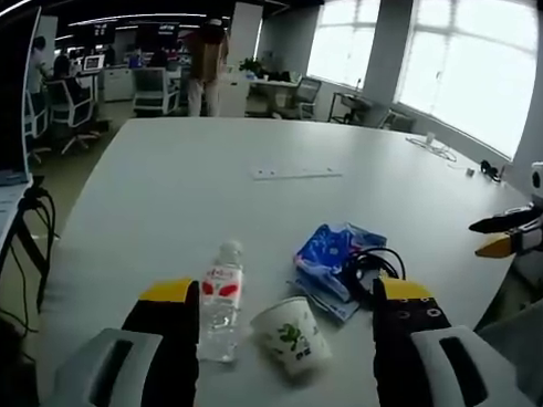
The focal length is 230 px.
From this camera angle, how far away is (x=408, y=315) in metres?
0.072

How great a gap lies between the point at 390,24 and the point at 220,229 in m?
3.402

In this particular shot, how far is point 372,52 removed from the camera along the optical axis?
2581 millimetres

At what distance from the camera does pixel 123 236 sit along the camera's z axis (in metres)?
0.349

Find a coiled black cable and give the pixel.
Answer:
(371,262)

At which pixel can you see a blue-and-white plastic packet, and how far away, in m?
[326, 253], 0.371 m

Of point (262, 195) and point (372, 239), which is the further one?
point (262, 195)

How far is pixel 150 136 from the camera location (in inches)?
28.90

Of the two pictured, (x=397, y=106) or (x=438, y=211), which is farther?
(x=397, y=106)

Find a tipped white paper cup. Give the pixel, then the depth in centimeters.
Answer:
(292, 336), 21.2 centimeters

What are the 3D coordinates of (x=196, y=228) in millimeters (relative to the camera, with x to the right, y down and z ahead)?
(-136, 46, 406)

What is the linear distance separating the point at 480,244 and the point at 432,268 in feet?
0.854

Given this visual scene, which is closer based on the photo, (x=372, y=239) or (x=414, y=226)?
(x=372, y=239)

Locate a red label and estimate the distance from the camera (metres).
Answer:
[221, 298], 0.242 metres

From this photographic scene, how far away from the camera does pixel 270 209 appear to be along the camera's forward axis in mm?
489

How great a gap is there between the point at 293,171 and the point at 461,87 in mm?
2444

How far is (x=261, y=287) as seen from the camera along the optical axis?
1.064 ft

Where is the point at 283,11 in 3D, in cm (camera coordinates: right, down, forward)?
(23.1, -499.7, 460.4)

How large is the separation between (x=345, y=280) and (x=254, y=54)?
6266 millimetres

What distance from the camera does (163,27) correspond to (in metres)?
2.212

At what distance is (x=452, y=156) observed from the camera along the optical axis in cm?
127.6
